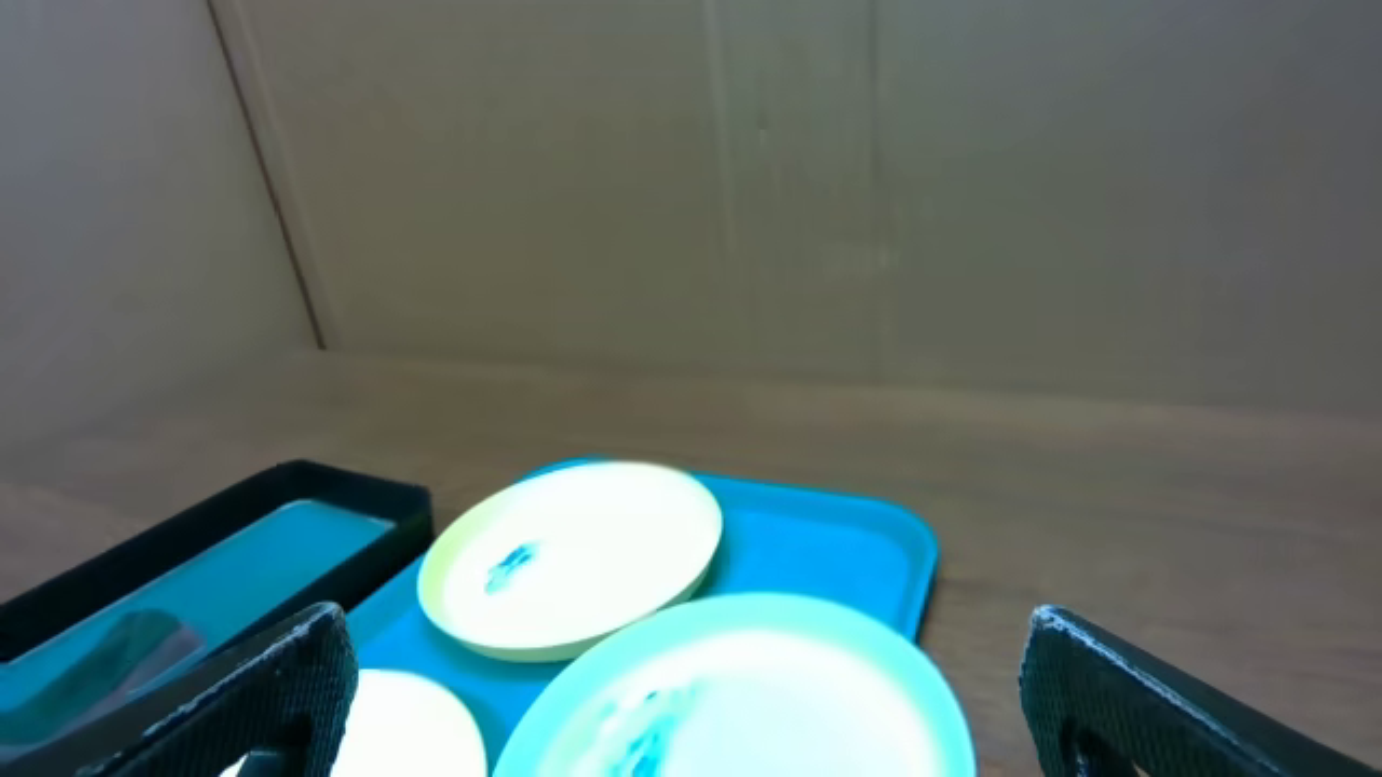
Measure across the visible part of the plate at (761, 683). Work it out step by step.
True size ~ 17.0 cm
Edges: (551, 685), (946, 685)
Size in the image = 946 - 551 = 395 px
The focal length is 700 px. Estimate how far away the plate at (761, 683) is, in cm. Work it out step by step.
Distance from the camera = focal length * true size / size in the image = 700 * 17.0 / 395 = 30.1 cm
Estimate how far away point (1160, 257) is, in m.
0.49
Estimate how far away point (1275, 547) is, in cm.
36.7
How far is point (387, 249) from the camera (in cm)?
88.2
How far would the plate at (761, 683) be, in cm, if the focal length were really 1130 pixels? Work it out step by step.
Distance from the camera = focal length * true size / size in the image = 1130 * 17.0 / 395 = 48.6 cm
